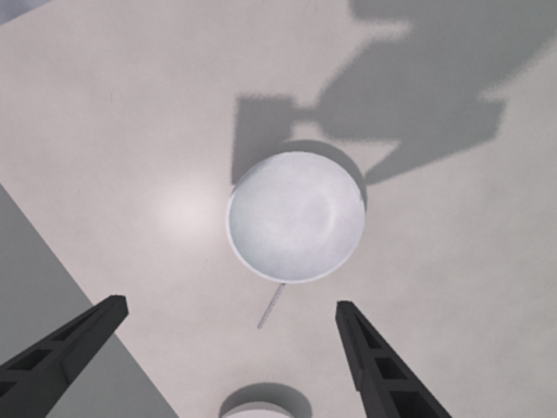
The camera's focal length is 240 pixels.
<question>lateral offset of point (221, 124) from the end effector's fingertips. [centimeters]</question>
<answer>Left by 2.5 centimeters.</answer>
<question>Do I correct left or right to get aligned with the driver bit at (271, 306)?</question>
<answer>Right.</answer>
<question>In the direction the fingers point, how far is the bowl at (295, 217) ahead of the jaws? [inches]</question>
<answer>4.3 inches.</answer>
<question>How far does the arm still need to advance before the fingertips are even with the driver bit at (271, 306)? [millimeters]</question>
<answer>108 millimeters.</answer>
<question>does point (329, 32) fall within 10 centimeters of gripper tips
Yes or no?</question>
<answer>No.</answer>
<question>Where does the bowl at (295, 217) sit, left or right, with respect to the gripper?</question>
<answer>Right.</answer>
